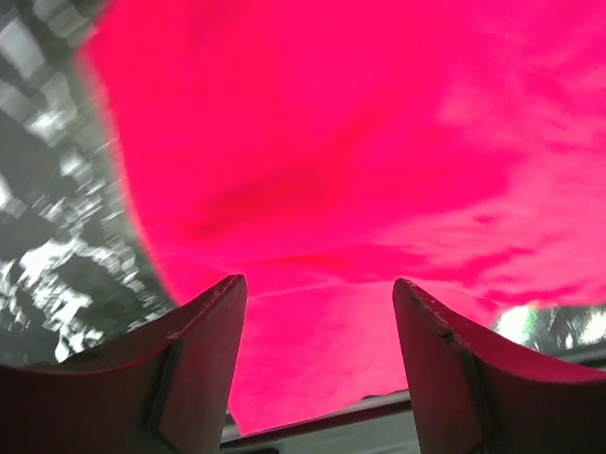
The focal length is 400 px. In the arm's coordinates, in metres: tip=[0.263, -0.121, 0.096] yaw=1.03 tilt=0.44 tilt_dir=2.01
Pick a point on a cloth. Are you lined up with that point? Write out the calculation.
Cloth: pixel (354, 138)
Where the gripper would land: (284, 203)
Offset right in the picture: about 0.037 m
Offset up in the picture: about 0.032 m
Picture right, in the arm's axes = (cos(yaw), sin(yaw)) = (cos(1.03), sin(1.03)) = (0.515, 0.857)
Picture up, in the arm's axes = (-sin(yaw), cos(yaw)) = (-0.857, 0.515)
Move = offset right * picture right + offset up * picture up = 0.037 * (0.515, 0.857) + 0.032 * (-0.857, 0.515) = (-0.008, 0.048) m
New position = tip + move = (0.263, -0.121) + (-0.008, 0.048) = (0.255, -0.073) m
Distance to move = sqrt((-0.008)^2 + 0.048^2) = 0.049 m
Lined up (within 0.02 m)? 0.049 >= 0.02, so no
